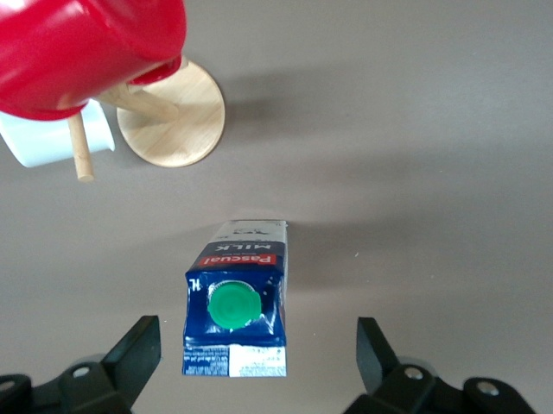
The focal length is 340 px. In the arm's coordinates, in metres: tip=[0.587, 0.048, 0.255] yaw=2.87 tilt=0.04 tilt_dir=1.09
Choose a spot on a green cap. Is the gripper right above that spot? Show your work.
Green cap: pixel (235, 304)
Where the gripper would land: (265, 288)
Error right in the image: about -0.019 m
Error up in the image: about -0.007 m
Image right, in the arm's axes = (cos(yaw), sin(yaw)) = (cos(2.87), sin(2.87)) = (-0.963, 0.268)
Image up, in the arm's axes = (-sin(yaw), cos(yaw)) = (-0.268, -0.963)
Move = error right * image right + error up * image up = -0.019 * (-0.963, 0.268) + (-0.007) * (-0.268, -0.963) = (0.020, 0.002) m
Target = tip + move = (0.587, 0.048) + (0.020, 0.002) = (0.607, 0.050) m
Length of the move = sqrt(0.020^2 + 0.002^2) = 0.02010 m
Lined up (within 0.02 m)? 0.02010 >= 0.02, so no
